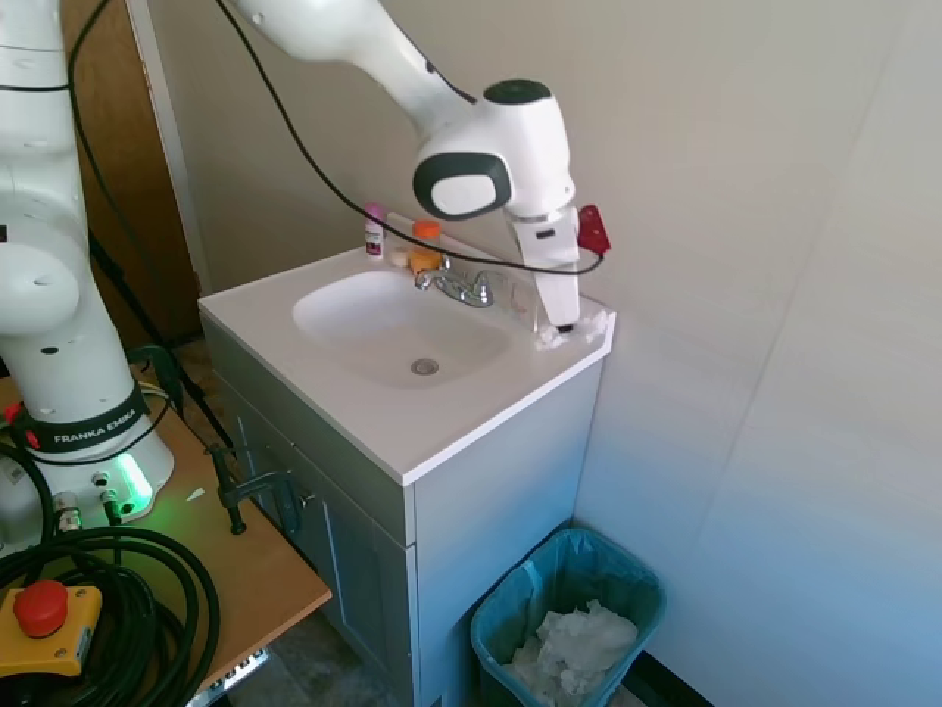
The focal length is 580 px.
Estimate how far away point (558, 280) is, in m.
0.66
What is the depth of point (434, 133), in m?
0.65
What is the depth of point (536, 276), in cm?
66.0
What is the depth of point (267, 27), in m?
0.53
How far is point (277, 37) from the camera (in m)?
0.54
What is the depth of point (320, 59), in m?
0.57
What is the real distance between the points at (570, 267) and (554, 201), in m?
0.08
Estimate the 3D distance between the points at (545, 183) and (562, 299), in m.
0.13
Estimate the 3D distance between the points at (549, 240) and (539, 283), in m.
0.05
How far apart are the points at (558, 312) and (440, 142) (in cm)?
23.2
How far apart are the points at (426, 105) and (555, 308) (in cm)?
28.8
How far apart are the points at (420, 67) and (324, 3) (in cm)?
16.2
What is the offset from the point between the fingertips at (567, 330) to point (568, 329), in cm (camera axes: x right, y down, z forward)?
0.0, -0.2, -1.3
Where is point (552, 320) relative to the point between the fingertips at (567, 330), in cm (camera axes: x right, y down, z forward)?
-4.1, -0.7, -14.2
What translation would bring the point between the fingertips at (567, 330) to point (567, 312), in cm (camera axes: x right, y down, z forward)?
-2.5, -1.5, -15.0
